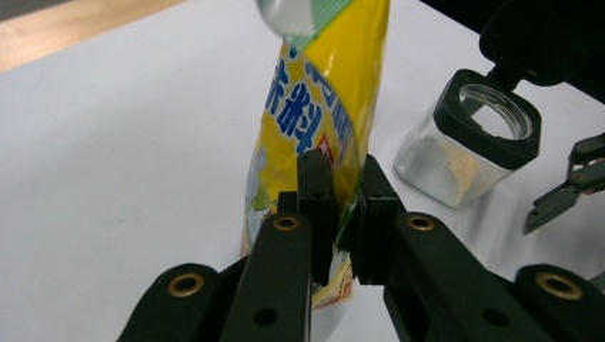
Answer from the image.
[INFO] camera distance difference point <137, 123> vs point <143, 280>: 59 mm
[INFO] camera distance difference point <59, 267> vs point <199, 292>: 121 mm
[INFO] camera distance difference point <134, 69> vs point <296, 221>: 199 mm
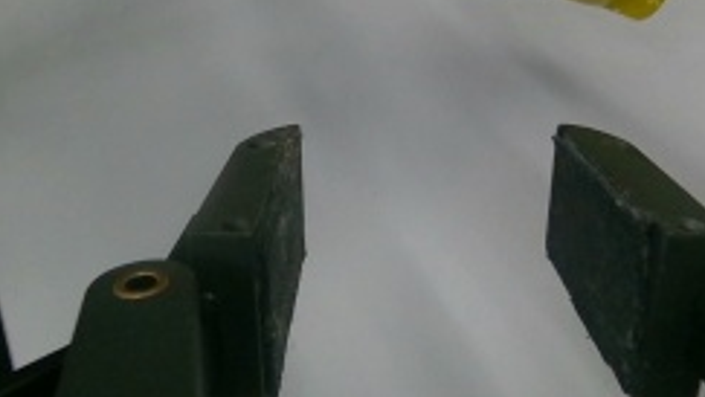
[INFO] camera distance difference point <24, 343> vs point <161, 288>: 149 mm
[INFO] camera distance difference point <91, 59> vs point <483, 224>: 91 mm
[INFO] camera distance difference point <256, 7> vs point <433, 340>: 91 mm
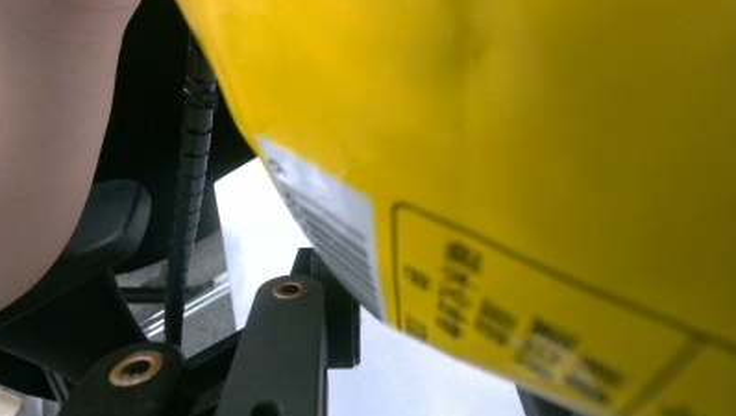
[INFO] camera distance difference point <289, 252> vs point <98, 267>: 55 mm
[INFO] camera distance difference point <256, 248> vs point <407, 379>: 113 mm
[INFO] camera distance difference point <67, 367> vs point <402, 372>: 89 mm
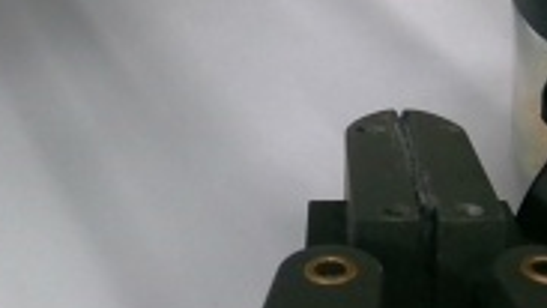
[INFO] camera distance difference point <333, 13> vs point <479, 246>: 118 mm
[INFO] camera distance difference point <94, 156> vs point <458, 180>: 120 mm
